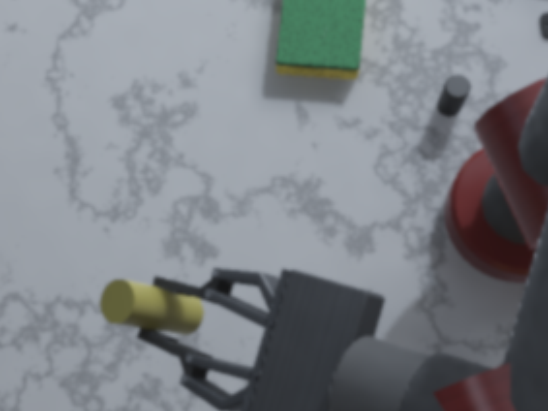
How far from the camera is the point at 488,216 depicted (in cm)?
75.7

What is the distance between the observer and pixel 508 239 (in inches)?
29.95

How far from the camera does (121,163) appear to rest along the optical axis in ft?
2.688

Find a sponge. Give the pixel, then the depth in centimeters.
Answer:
(322, 14), 83.5 centimeters

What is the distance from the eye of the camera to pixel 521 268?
2.476 ft

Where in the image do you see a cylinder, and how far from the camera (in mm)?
(150, 307), 625 mm

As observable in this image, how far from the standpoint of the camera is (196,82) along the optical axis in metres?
0.843

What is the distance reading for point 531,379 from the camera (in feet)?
1.472

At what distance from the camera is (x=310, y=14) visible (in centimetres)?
83.5
